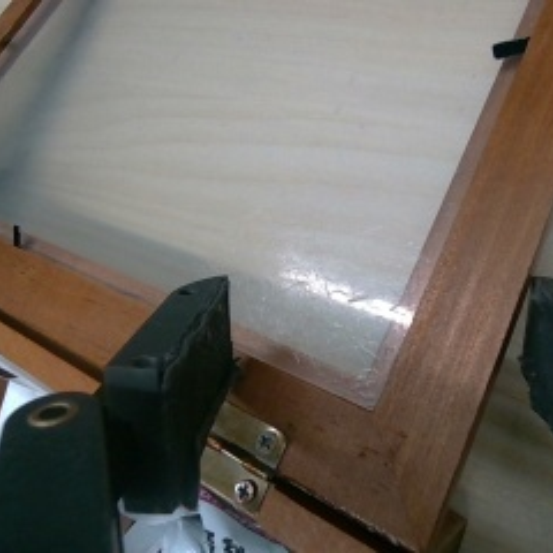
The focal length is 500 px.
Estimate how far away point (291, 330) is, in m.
0.159
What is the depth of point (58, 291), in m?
0.136
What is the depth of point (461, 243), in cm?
10.2
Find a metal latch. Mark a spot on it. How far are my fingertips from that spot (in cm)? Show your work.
Where the fingertips would meet: at (375, 305), depth: about 11.2 cm
Metal latch: at (245, 443), depth: about 9.9 cm
Forward = object depth - fingertip depth = 9.9 - 11.2 = -1.3 cm
Right of the fingertips: about -2.7 cm
Down from the fingertips: about 2.6 cm
Distance = sqrt(forward^2 + right^2 + down^2) = sqrt((-1.3)^2 + (-2.7)^2 + 2.6^2) = 4.0 cm
